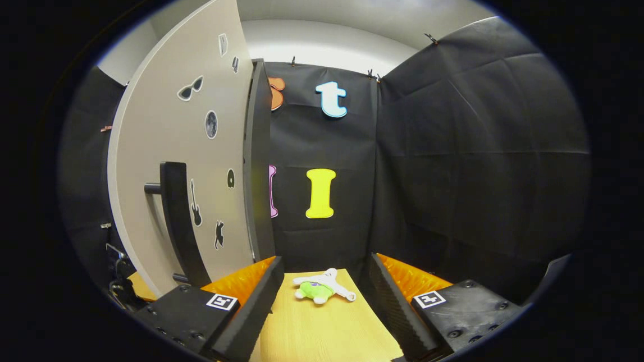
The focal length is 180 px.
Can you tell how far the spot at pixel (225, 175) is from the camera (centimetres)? Approximately 27.8 centimetres
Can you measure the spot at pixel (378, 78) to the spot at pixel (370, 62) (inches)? Approximately 7.4 inches
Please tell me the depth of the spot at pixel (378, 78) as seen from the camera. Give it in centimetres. Approximately 104.7 centimetres
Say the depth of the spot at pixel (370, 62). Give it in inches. Approximately 40.7 inches
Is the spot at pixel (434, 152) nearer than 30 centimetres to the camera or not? No
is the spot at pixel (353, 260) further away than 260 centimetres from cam No
